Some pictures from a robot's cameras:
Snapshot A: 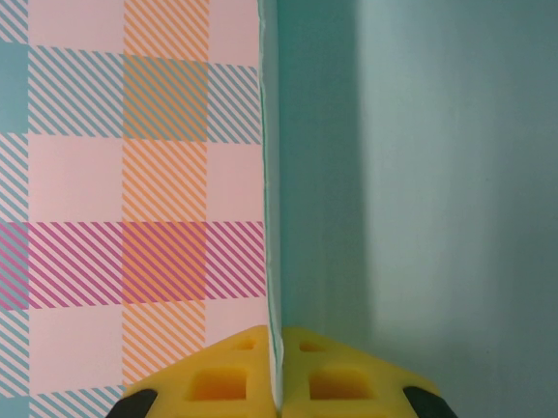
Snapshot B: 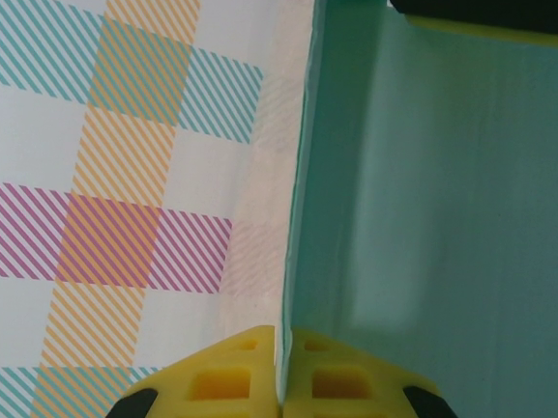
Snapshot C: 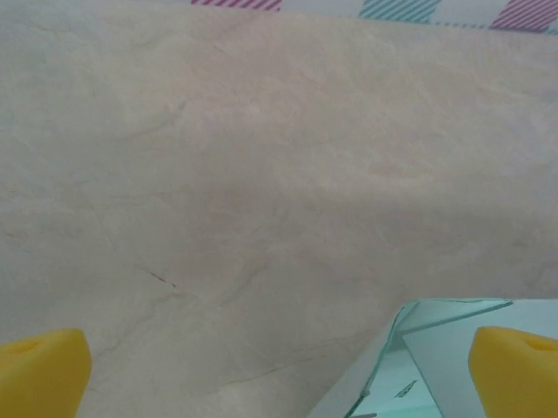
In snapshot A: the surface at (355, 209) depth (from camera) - 12.8 centimetres.
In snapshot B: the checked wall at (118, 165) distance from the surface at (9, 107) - 10.6 centimetres.
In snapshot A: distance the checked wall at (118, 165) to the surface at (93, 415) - 26.6 centimetres.
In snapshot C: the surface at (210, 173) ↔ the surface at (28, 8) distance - 21.1 centimetres.
